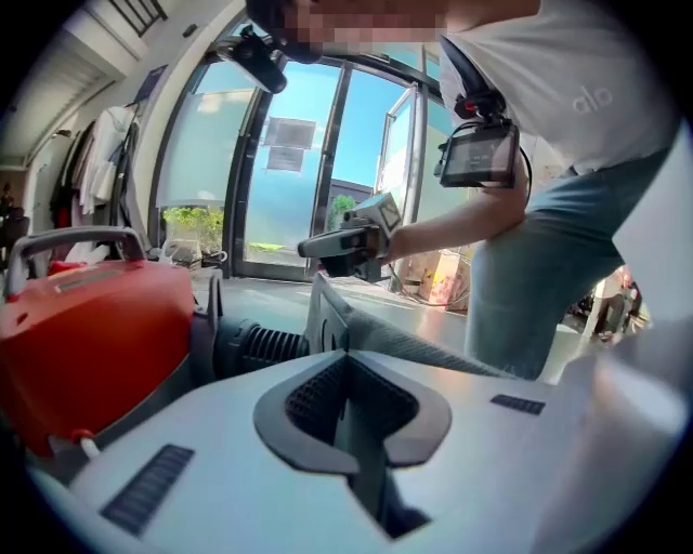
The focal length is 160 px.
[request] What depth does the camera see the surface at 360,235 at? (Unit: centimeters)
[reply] 26.3
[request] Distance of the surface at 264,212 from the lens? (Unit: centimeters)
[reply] 134.2
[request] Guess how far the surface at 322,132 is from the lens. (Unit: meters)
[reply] 1.236
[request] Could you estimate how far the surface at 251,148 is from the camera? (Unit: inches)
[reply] 45.5
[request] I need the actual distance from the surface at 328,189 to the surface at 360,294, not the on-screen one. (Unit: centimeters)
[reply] 99.8
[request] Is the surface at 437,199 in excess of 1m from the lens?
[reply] Yes.
